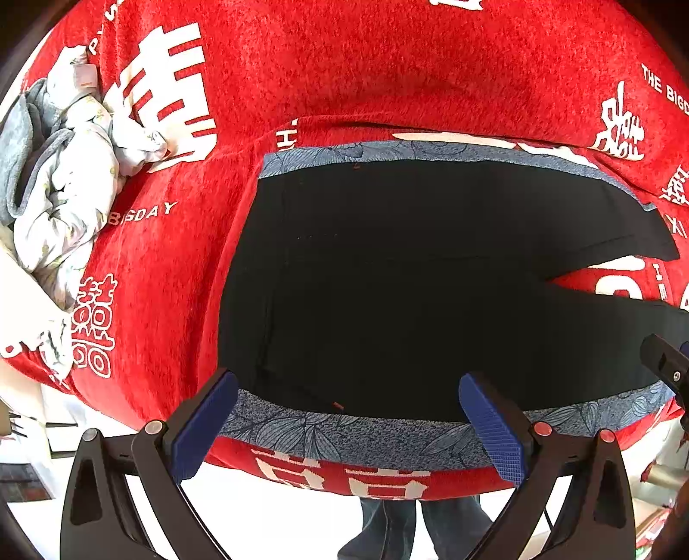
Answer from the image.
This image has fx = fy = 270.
Question: Which is nearest the camera out of point (365, 450) and point (122, 367)? Return JSON.
Answer: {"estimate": "point (365, 450)"}

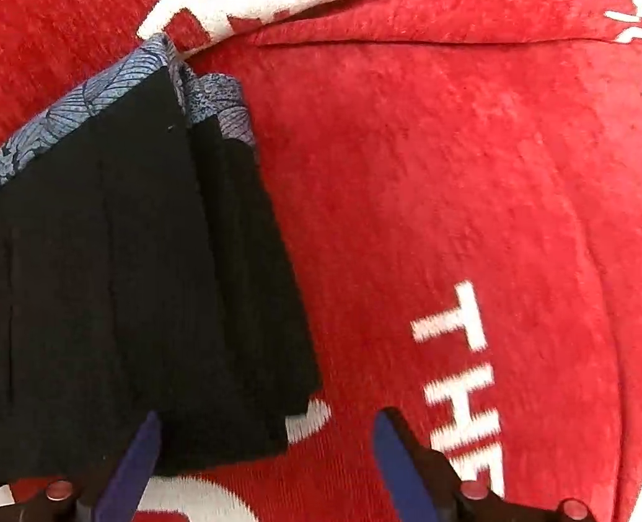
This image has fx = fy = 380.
Question: Which is nearest the camera out of point (501, 116) and point (502, 496)? Return JSON.
Answer: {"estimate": "point (502, 496)"}

